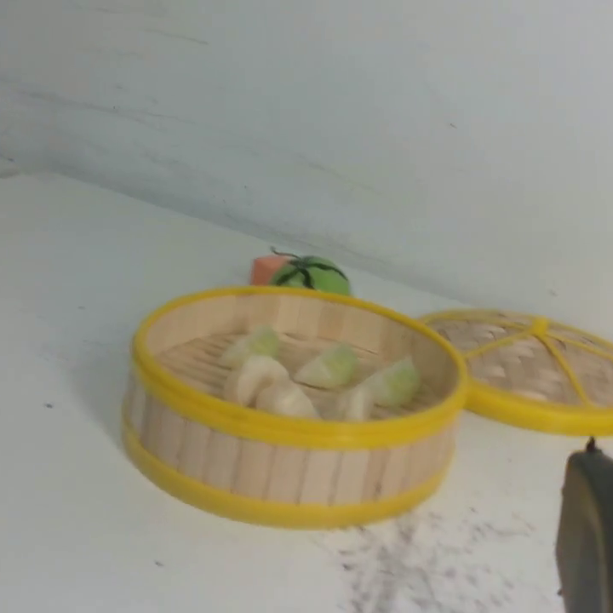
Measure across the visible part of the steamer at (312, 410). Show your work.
Physical span ≈ 18.5 cm
Opposite edges: (128, 385), (456, 430)
Apparent span = √((456 - 128)² + (430 - 385)²) = 331 px
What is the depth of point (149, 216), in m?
0.91
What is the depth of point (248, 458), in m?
0.39
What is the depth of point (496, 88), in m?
0.75
